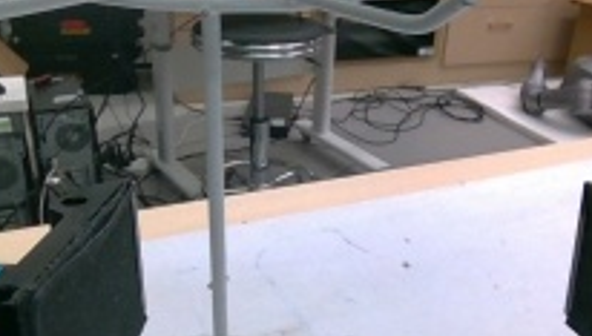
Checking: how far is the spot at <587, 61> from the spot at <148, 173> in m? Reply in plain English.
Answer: I get 1.9 m.
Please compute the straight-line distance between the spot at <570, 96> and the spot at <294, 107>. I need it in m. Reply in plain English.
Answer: It comes to 1.2 m.
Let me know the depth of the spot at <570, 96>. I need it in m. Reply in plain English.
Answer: About 2.7 m from the camera.
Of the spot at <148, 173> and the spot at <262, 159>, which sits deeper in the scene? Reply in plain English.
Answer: The spot at <148, 173>.
